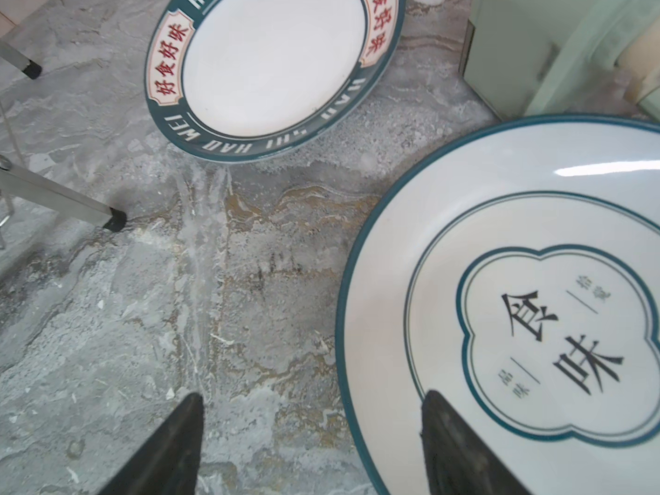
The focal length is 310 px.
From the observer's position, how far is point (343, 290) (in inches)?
6.25

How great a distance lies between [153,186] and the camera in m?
0.234

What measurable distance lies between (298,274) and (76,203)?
15.5cm

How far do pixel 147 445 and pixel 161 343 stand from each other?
151 millimetres

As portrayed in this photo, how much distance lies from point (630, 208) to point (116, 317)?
0.986 feet

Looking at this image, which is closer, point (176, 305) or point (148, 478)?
point (148, 478)

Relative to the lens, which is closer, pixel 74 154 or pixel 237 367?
pixel 237 367

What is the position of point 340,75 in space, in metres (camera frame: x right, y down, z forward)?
(0.006, -0.111, 0.209)

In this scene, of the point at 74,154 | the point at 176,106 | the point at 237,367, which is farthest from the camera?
the point at 74,154

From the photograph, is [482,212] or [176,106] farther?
[176,106]

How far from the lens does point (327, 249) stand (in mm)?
191

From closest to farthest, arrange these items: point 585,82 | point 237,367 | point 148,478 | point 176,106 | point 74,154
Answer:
point 148,478 → point 585,82 → point 237,367 → point 176,106 → point 74,154

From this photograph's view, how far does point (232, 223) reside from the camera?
0.690ft

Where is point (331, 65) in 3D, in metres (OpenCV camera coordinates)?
(0.000, -0.121, 0.215)

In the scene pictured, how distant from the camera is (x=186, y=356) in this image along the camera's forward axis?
0.195 metres

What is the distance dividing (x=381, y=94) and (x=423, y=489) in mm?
204

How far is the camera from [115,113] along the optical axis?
264mm

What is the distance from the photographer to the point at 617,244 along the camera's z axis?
5.99 inches

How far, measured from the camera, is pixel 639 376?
0.480 feet

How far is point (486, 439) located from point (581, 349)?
0.190 feet

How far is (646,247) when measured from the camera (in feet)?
0.488

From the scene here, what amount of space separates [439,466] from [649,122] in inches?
6.58

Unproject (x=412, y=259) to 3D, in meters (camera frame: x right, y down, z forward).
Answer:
(0.043, 0.006, 0.170)
